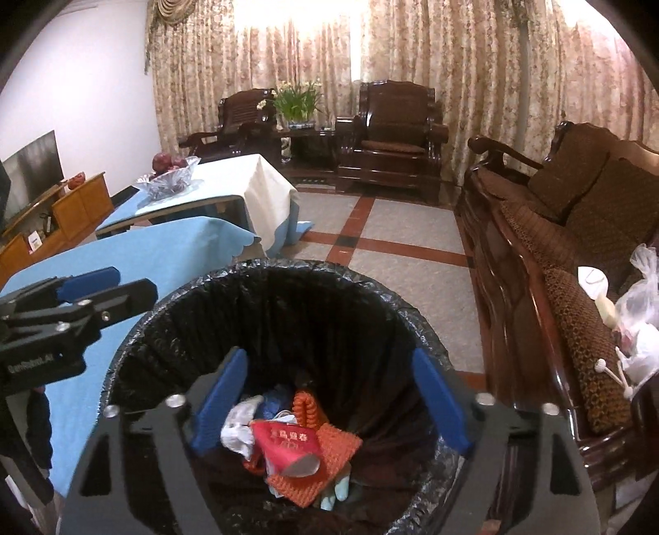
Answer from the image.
How much distance lies between pixel (266, 149) and the blue desk at (165, 251), point to point? Use a full sentence.
Pixel (266, 149) and the blue desk at (165, 251) are 2.23 m apart.
Which of these two is further from the camera: the blue desk at (165, 251), pixel (492, 122)? Use a full sentence.
Comparing how far the blue desk at (165, 251) and pixel (492, 122) are from the camera, the farther is pixel (492, 122).
From where this photo was taken, how far away is pixel (487, 93)? Use a full sentence.
In this image, the depth of pixel (487, 93) is roughly 1.56 m.
